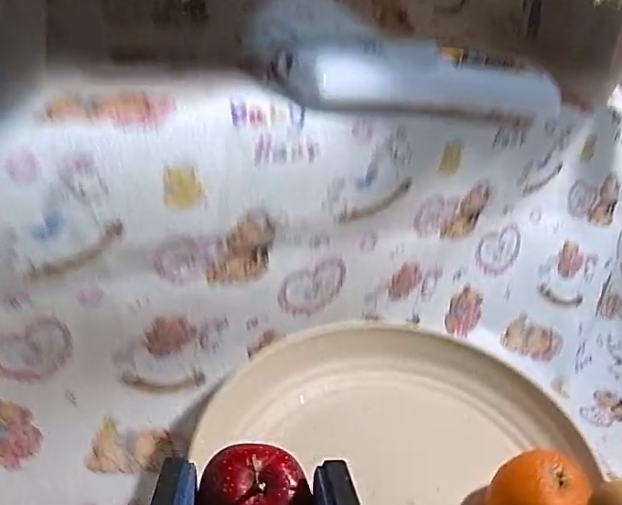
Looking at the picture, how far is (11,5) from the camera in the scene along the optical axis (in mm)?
157

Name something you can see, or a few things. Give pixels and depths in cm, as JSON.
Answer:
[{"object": "bear-print cloth", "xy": [87, 287], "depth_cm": 20.4}, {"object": "plate", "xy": [434, 379], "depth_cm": 28.8}]

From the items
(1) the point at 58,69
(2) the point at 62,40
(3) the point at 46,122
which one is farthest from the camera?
(2) the point at 62,40

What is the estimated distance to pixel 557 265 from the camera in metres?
0.35

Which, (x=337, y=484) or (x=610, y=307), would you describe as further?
(x=610, y=307)

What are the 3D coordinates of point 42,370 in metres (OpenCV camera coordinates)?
(-0.112, 0.047, 0.213)

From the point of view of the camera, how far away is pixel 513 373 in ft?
0.94

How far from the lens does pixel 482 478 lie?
247mm

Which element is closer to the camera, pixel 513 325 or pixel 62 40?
pixel 62 40

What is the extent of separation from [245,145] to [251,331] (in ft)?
0.32

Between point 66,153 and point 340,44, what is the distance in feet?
0.39

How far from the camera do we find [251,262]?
0.24 m

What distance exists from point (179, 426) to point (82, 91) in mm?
156

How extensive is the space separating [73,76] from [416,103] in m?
0.14

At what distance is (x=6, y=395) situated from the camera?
20.8cm

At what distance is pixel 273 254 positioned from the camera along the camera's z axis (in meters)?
0.25

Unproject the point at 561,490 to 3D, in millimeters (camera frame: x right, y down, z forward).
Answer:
(108, 95, 204)

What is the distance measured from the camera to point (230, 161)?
0.674 ft
